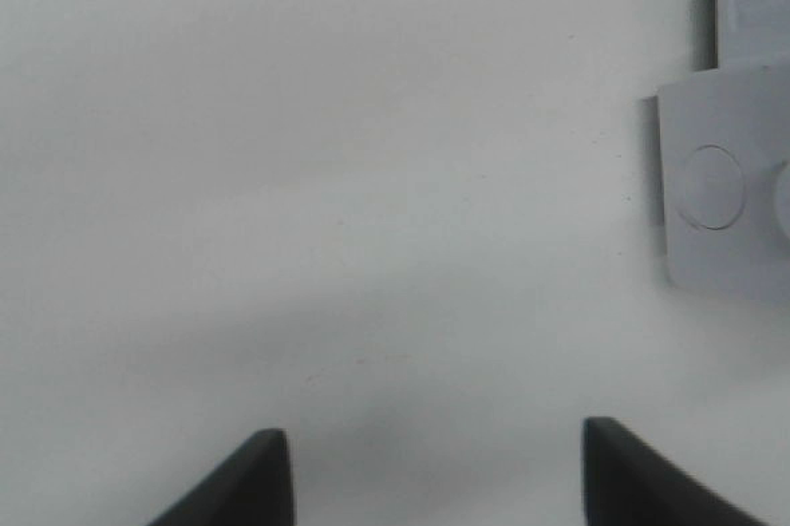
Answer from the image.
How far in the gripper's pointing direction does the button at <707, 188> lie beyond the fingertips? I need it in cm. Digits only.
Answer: 17.0
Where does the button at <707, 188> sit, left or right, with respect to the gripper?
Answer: right
